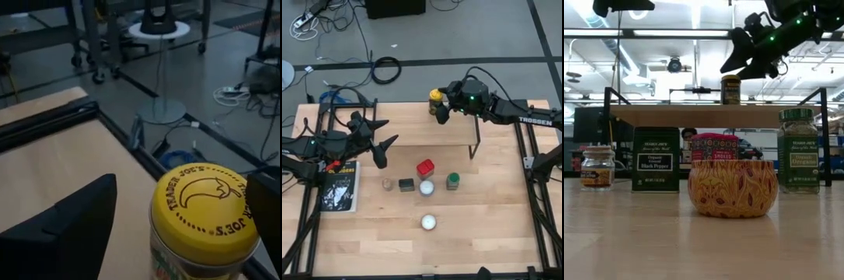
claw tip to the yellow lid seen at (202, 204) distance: 1.4 centimeters
